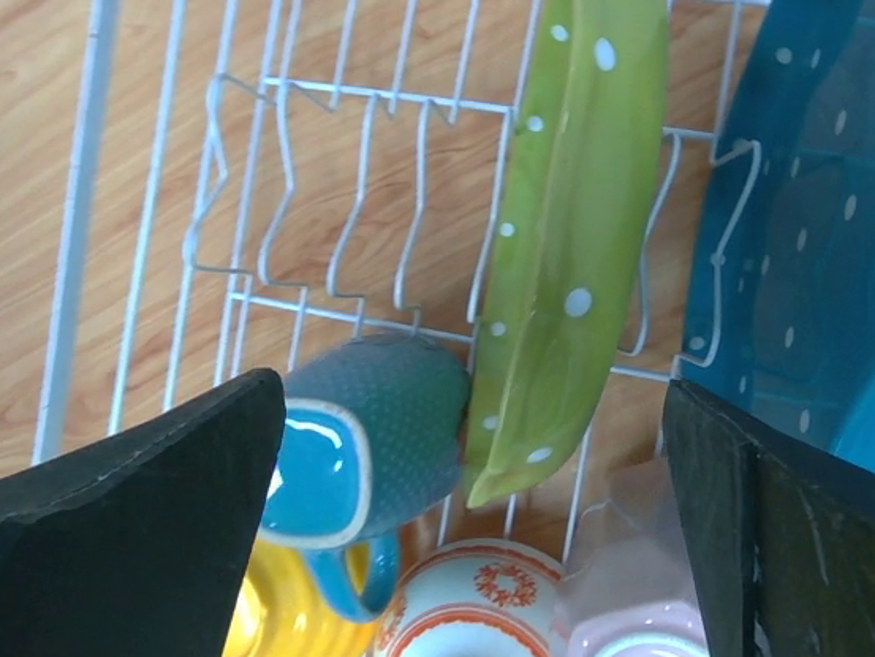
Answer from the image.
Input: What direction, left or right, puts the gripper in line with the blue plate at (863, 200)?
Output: right
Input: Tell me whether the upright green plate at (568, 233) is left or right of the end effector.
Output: right
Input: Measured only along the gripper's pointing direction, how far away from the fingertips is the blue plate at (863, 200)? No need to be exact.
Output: about 54mm
